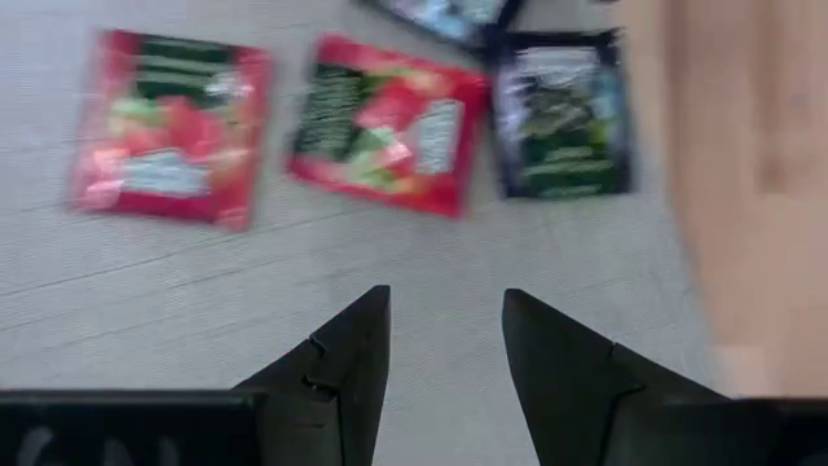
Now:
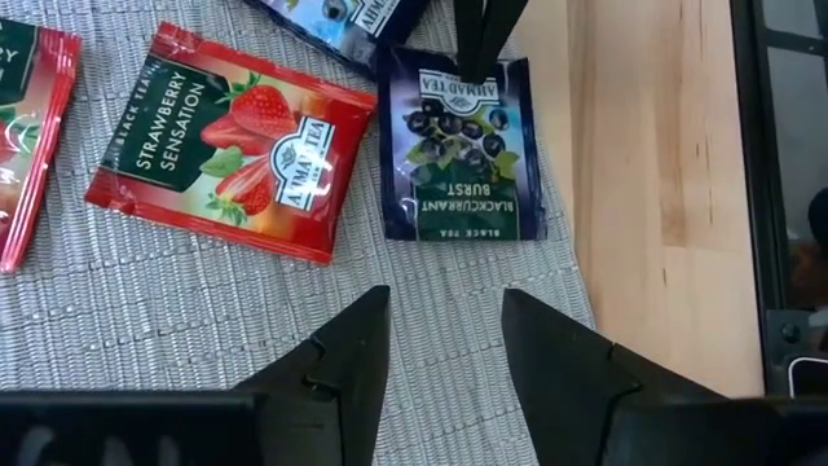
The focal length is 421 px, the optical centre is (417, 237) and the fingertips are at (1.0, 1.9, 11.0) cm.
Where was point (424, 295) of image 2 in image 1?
[535, 244]
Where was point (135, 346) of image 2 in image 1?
[313, 284]
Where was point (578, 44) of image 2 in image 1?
[667, 8]
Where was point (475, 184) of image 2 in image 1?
[574, 147]
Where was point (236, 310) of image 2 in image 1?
[387, 256]
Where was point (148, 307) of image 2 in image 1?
[323, 255]
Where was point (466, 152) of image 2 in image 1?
[566, 119]
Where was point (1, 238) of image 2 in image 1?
[221, 205]
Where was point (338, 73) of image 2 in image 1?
[459, 59]
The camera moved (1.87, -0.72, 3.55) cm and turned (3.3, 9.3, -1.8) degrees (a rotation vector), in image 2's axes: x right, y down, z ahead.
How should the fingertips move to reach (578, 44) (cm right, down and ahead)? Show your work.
Same point in image 1: (667, 8)
Lens distortion: small, but there's too little parallax to triangulate reliably
Estimated depth ≈ 18.2 cm
Right of the camera ≈ 7.1 cm
Down from the camera ≈ -8.4 cm
Offset = (right, down, depth) - fingertips = (7.1, -8.4, 18.2) - (1.0, 1.9, 11.0) = (6.1, -10.3, 7.2) cm
Between the fingers? no
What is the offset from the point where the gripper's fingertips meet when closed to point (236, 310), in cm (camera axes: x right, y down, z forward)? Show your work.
Same point in image 1: (387, 256)
Lens distortion: small
Corrected for the turn = (387, 256) rotated by (-3.3, -9.3, 1.8) degrees = (316, 279)
Parallax in x = 316 - 236 = 80 px
Pixels from centre = 316 - 417 = -101 px
Depth = (focal length × move right - pixels from centre × move ahead) / parallax = (421 × 1.87 - (-101) × 3.55) / 80 = (787.27 - (-358.55)) / 80 = 1145.82 / 80 = 14.3 cm
Right of the camera = (x - centre x) × depth / focal length = (236 - 417) × 14.3 / 421 = -6.1 cm
Down from the camera = (y - centre y) × depth / focal length = (310 - 237) × 14.3 / 421 = 2.5 cm
Offset = (right, down, depth) - fingertips = (-6.1, 2.5, 14.3) - (1.0, 1.9, 11.0) = (-7.1, 0.6, 3.3) cm
Between the fingers? no
